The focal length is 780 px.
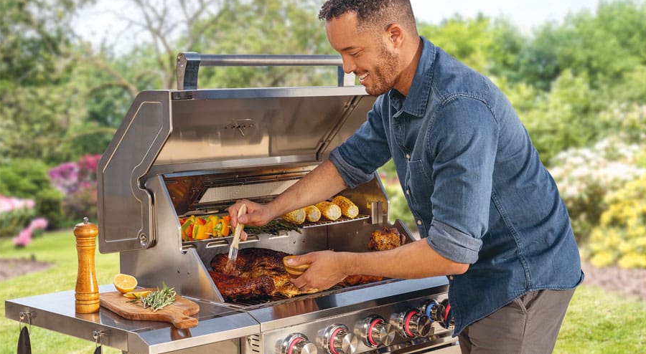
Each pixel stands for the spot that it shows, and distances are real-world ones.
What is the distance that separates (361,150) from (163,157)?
0.79 meters

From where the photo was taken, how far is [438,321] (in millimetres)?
3061

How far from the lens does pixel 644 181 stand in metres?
8.01

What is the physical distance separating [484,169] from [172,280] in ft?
4.20

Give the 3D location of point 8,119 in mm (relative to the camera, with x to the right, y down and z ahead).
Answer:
(-3665, -673, 9034)

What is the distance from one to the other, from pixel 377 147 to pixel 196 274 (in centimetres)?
87

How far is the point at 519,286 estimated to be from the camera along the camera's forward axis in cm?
253

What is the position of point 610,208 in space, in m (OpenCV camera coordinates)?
(2.99, 0.33, 8.07)

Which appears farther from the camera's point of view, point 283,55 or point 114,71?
point 114,71

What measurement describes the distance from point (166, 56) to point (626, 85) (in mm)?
5555

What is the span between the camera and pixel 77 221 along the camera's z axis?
30.2 feet

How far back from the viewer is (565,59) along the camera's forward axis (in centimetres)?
953

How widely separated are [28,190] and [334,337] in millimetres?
7181

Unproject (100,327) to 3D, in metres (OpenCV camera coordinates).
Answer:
(-0.71, 0.48, 2.47)

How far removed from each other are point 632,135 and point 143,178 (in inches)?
281

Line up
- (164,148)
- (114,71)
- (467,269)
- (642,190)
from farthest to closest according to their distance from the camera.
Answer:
1. (114,71)
2. (642,190)
3. (164,148)
4. (467,269)

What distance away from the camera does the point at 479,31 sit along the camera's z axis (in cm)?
974

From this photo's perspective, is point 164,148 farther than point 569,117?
No

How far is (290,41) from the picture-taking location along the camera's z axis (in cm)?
964

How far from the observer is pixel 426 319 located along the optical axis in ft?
9.88

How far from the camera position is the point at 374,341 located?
9.35 ft

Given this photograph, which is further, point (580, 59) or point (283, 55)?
point (580, 59)

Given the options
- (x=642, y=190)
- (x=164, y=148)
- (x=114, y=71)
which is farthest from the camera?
(x=114, y=71)
